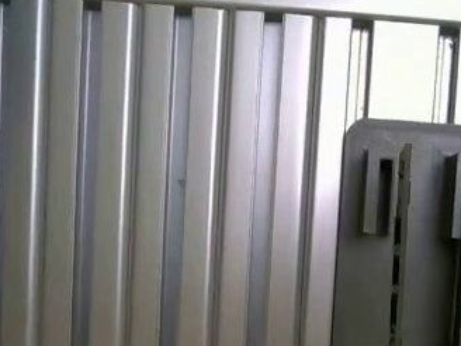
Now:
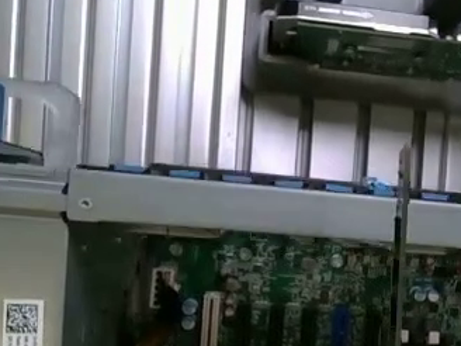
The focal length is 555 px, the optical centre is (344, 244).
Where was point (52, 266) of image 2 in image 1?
out of view
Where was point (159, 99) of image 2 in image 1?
out of view
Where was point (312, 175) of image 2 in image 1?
out of view
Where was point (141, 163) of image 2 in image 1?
out of view
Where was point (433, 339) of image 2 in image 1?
out of view
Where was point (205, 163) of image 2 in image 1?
out of view
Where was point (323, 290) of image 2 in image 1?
out of view
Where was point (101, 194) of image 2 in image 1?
out of view
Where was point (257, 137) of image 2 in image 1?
out of view
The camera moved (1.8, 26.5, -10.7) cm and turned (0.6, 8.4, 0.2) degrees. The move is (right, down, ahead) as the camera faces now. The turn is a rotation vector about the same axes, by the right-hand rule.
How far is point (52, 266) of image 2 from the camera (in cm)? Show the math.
In image 1: out of view, so can't triangulate
Depth ≈ 19.3 cm
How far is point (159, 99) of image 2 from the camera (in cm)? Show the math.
In image 1: out of view, so can't triangulate
Depth ≈ 35.4 cm
